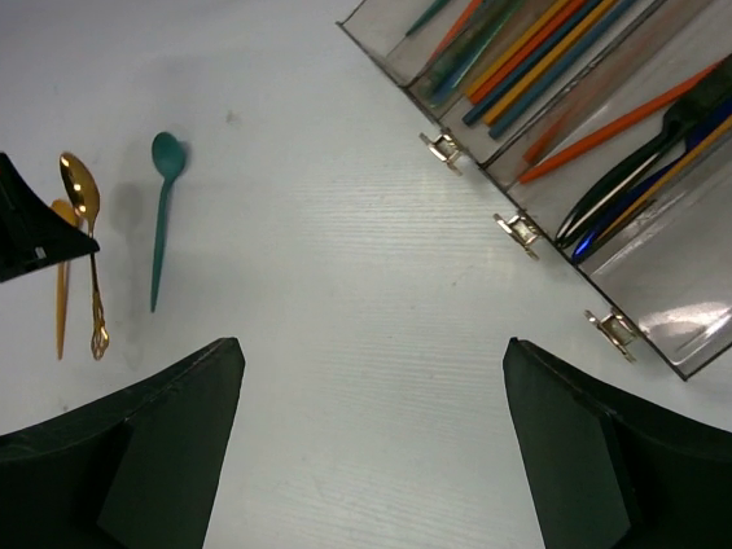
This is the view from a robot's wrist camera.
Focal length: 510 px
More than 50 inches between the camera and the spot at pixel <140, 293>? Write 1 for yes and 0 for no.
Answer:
0
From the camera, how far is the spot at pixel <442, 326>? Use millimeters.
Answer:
368 millimeters.
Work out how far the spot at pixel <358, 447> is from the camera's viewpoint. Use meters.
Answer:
It's about 0.385 meters away.
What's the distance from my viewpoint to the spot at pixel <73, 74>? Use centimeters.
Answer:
I'd say 60.7 centimeters.
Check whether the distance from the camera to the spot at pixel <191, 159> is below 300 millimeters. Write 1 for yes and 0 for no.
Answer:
0
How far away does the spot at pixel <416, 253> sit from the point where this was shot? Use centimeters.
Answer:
Somewhere near 38.4 centimeters.
